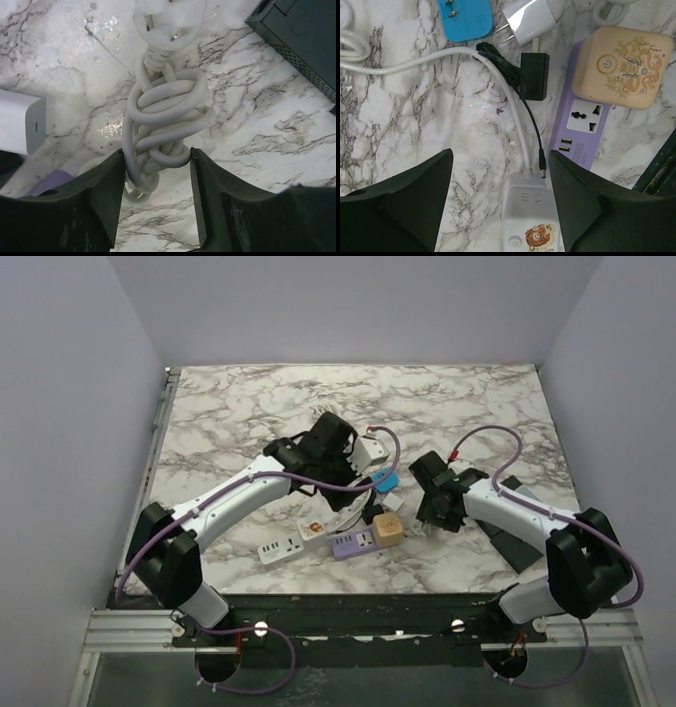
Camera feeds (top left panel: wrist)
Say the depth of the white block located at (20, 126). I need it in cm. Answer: 14.0 cm.
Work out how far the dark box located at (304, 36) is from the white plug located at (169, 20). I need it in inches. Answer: 3.2 in
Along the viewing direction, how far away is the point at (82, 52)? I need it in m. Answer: Close to 0.144 m.
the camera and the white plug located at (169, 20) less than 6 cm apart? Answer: No.
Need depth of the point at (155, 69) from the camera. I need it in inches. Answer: Around 5.1 in.
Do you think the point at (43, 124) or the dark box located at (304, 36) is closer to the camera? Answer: Looks like the dark box located at (304, 36).
